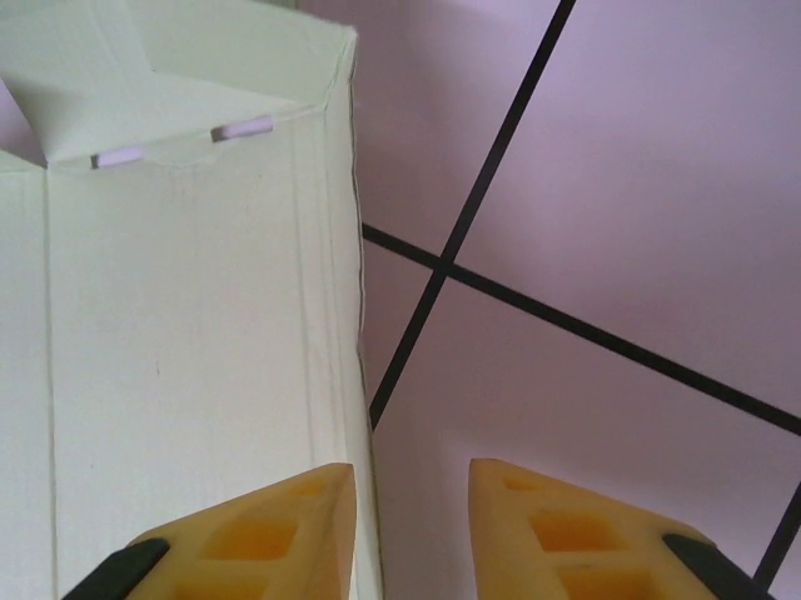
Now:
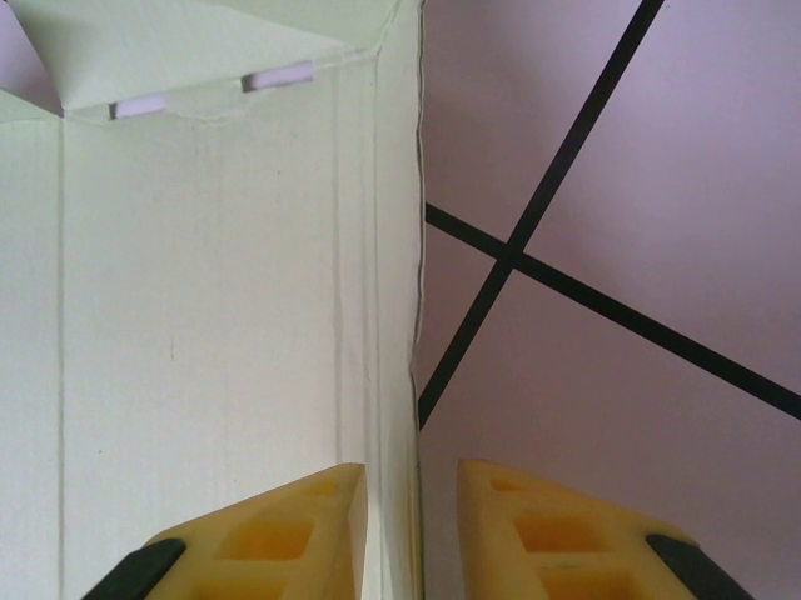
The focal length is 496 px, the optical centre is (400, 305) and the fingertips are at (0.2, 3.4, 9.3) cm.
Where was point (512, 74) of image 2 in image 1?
[433, 121]
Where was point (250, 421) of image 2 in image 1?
[232, 426]
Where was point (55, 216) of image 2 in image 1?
[41, 256]
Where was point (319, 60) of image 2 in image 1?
[277, 115]
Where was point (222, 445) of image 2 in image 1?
[208, 449]
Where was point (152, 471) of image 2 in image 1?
[144, 478]
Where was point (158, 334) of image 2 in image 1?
[143, 355]
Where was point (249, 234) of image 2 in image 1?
[222, 261]
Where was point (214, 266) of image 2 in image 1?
[193, 292]
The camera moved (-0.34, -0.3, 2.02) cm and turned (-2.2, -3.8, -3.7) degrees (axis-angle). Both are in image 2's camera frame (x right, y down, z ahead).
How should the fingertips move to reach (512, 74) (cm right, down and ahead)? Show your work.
Same point in image 1: (433, 121)
Lens distortion: small
With the camera's turn undone = (433, 121) rotated by (2.2, 3.8, 3.7) degrees = (480, 101)
Parallax in x = 480 - 512 = -32 px
Pixels from centre = 480 - 400 = 80 px
Depth = (focal length × move right - pixels from centre × move ahead) / parallax = (496 × (-0.34) - 80 × 2.02) / (-32) = (-168.64 - 161.6) / (-32) = -330.24 / (-32) = 10.3 cm
Right of the camera = (x - centre x) × depth / focal length = (512 - 400) × 10.3 / 496 = 2.3 cm
Down from the camera = (y - centre y) × depth / focal length = (74 - 305) × 10.3 / 496 = -4.8 cm
From the fingertips = (right, down, depth) - fingertips = (2.3, -4.8, 10.3) - (0.2, 3.4, 9.3) = (2.1, -8.2, 1.0) cm
Would closing now pinch that exact spot? no
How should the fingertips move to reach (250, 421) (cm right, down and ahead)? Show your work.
Same point in image 1: (232, 426)
Lens distortion: small
With the camera's turn undone = (232, 426) rotated by (2.2, 3.8, 3.7) degrees = (263, 394)
Parallax in y = 394 - 421 = -27 px
Pixels from centre = 394 - 305 = 89 px
Depth = (focal length × move down - pixels from centre × move ahead) / parallax = (496 × (-0.3) - 89 × 2.02) / (-27) = (-148.8 - 179.78) / (-27) = -328.58 / (-27) = 12.2 cm
Right of the camera = (x - centre x) × depth / focal length = (250 - 400) × 12.2 / 496 = -3.7 cm
Down from the camera = (y - centre y) × depth / focal length = (421 - 305) × 12.2 / 496 = 2.9 cm
From the fingertips = (right, down, depth) - fingertips = (-3.7, 2.9, 12.2) - (0.2, 3.4, 9.3) = (-3.9, -0.5, 2.9) cm
Would closing now pinch that exact spot? no
